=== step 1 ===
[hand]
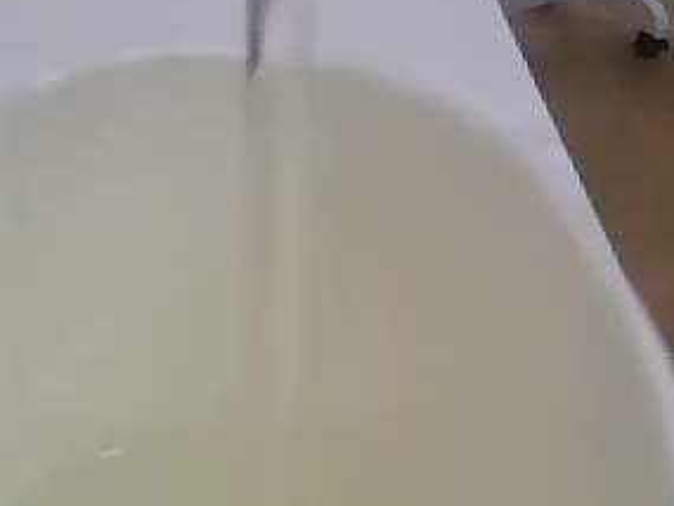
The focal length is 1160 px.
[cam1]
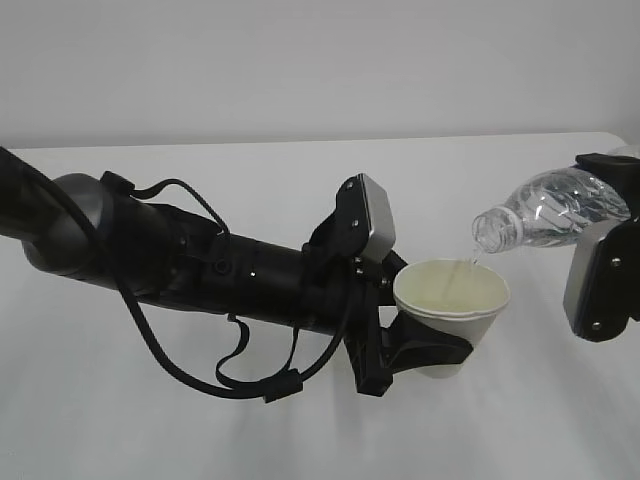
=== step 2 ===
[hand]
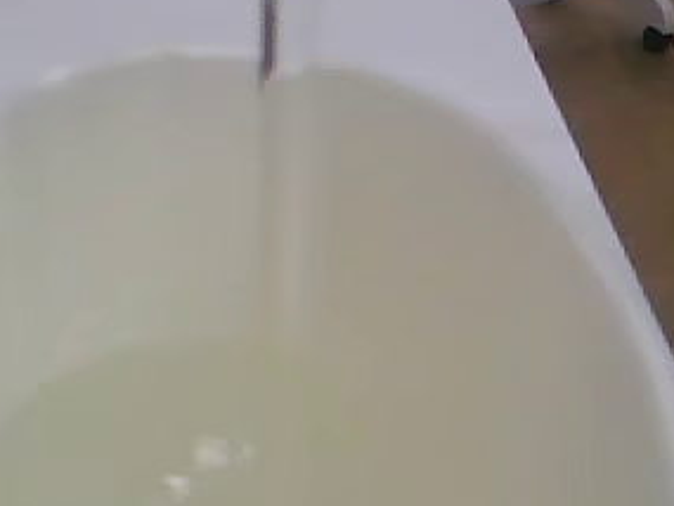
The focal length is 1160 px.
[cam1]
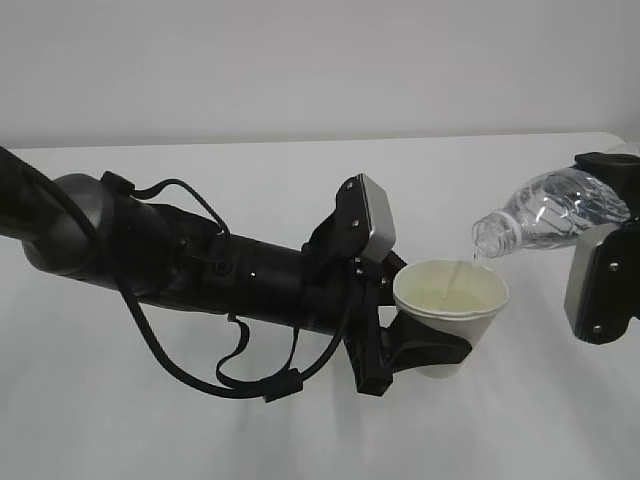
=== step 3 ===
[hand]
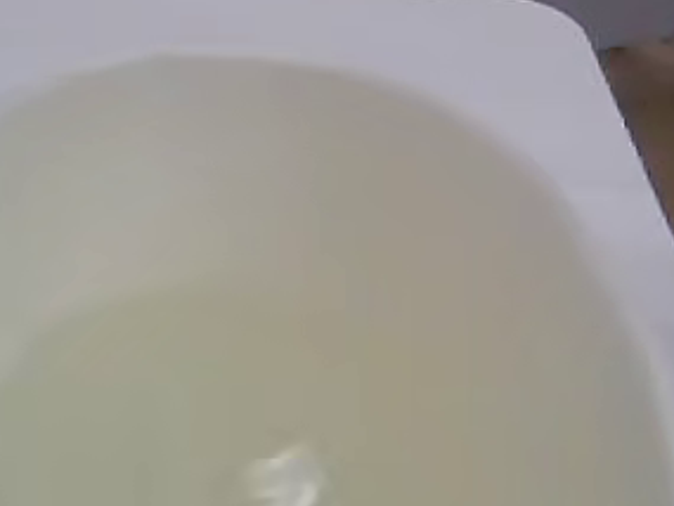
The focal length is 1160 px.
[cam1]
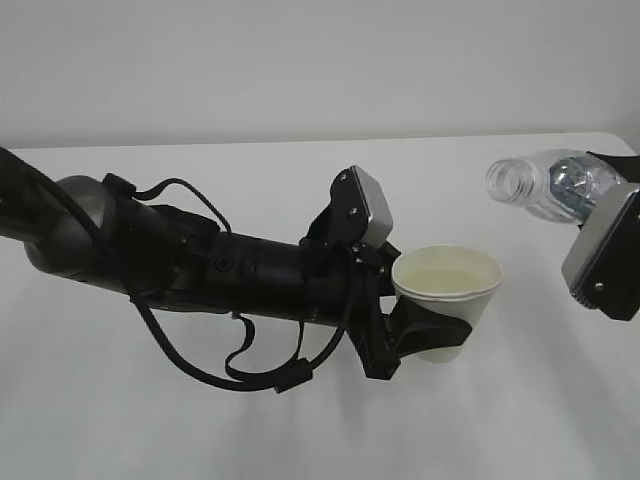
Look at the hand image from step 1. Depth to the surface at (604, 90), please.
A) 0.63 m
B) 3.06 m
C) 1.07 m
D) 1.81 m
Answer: D) 1.81 m
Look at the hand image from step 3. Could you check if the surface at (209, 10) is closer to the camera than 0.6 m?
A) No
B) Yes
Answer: B) Yes
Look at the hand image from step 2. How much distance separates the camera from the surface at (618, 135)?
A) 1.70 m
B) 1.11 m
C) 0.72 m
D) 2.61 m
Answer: A) 1.70 m
